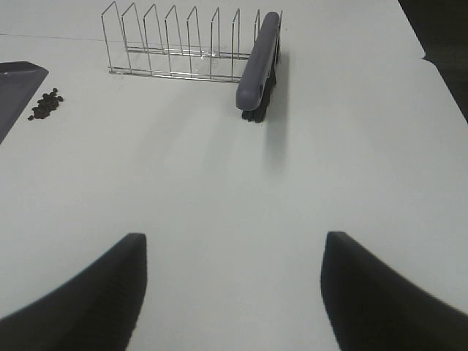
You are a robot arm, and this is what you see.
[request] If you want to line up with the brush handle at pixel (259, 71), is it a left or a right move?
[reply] right
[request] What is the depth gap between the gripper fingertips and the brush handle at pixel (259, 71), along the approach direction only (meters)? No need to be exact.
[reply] 0.33
